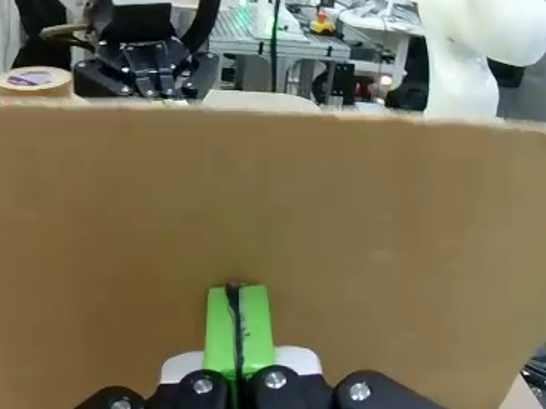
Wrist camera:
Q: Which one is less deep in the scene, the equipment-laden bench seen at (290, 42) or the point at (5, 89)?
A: point at (5, 89)
